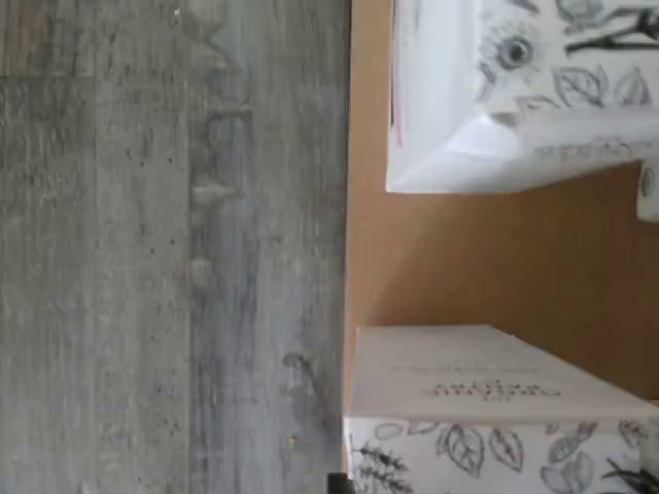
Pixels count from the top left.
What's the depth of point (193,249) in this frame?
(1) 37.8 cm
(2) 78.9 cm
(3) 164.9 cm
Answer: 1
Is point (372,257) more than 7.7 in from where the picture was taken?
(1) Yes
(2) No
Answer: 1
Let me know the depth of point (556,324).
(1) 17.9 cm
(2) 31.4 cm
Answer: 2
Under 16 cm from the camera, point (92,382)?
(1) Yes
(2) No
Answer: 2
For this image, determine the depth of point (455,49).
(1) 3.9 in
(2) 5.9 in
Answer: 2
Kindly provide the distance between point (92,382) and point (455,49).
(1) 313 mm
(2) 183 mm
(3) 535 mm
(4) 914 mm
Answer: 1
